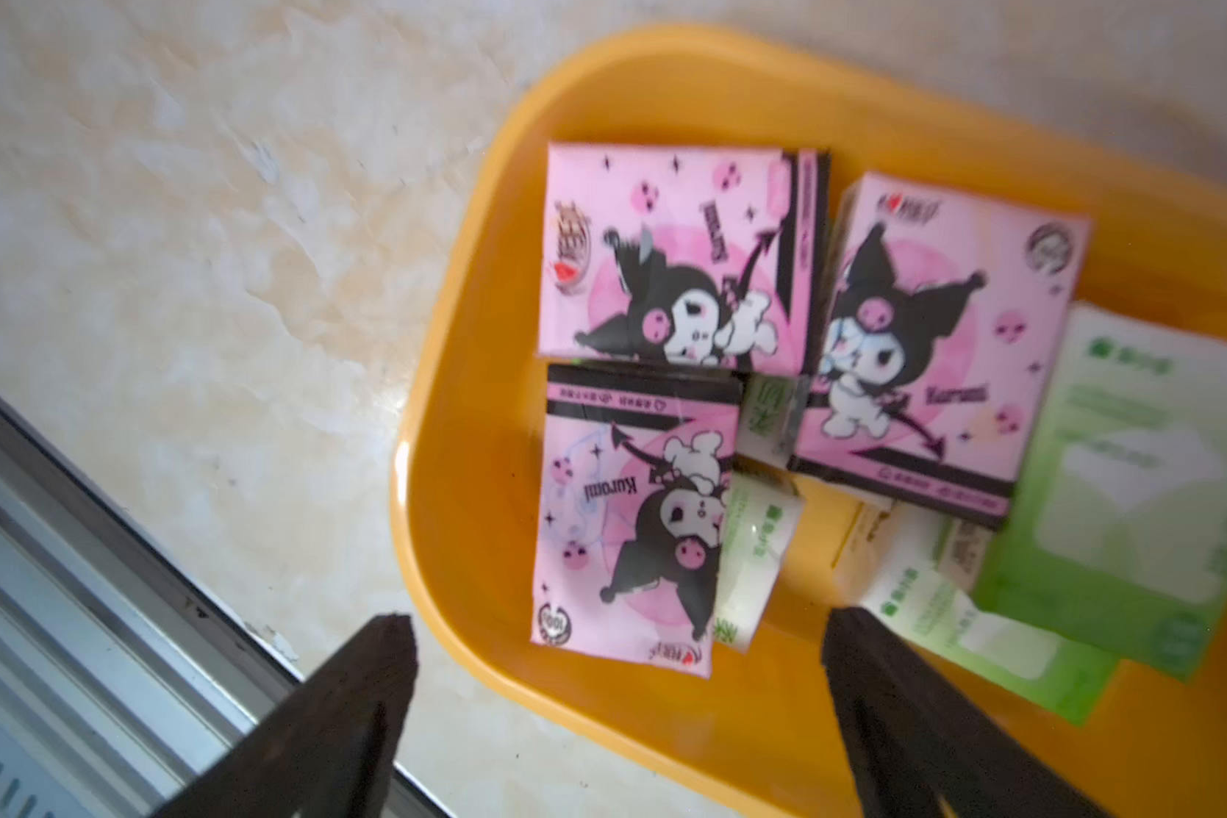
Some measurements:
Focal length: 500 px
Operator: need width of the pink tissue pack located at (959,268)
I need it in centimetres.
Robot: Somewhere near 5.3 cm.
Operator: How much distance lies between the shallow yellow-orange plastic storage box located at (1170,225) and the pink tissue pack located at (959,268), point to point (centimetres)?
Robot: It's about 4.7 cm.
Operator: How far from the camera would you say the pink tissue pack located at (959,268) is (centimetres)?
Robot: 11.7 cm.
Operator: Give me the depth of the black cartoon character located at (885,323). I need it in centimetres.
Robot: Somewhere near 12.0 cm.
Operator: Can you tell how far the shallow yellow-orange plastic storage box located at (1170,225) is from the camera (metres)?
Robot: Roughly 0.114 m.
